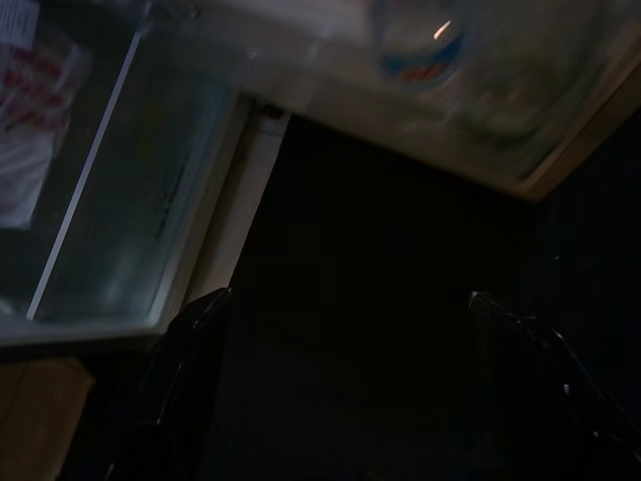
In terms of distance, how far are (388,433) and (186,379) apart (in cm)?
35.6

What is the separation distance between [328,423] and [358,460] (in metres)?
0.043

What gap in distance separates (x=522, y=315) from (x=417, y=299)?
0.313m

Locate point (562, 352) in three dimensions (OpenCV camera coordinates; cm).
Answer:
(4.5, 2.1, 7.6)

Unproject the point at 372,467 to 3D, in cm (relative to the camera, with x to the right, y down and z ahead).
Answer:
(4.4, 21.4, 37.8)

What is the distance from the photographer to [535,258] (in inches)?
14.48

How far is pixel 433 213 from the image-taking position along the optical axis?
15.86 inches

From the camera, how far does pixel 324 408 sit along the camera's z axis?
15.68 inches

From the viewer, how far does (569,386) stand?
7.0 centimetres

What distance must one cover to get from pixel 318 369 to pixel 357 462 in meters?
0.092

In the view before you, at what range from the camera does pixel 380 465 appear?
0.377 metres

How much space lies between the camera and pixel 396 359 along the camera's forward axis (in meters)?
0.389

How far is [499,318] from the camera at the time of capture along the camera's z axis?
92 mm

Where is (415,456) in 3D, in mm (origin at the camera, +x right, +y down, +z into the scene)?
(82, 199, 370)

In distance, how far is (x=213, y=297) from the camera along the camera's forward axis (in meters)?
0.097

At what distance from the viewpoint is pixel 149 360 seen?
7.5cm
